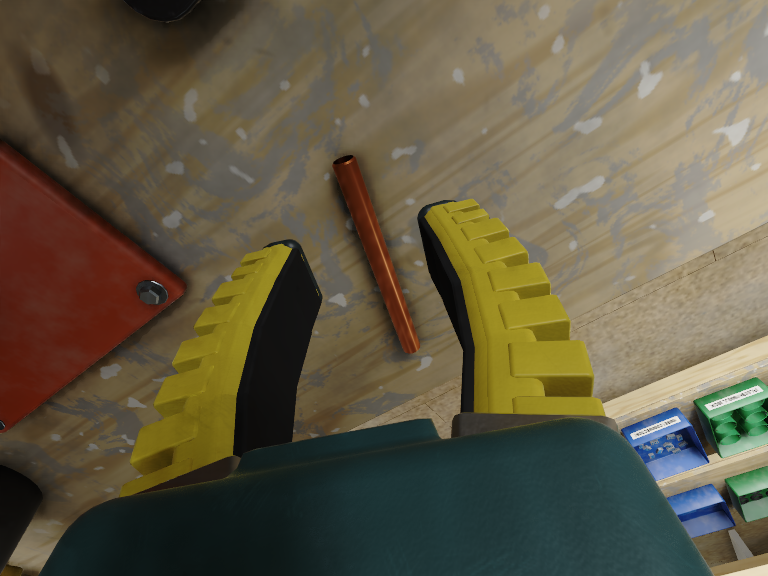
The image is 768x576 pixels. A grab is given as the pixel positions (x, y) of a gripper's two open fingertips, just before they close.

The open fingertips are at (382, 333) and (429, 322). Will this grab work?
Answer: No

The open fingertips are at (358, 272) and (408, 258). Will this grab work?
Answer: Yes

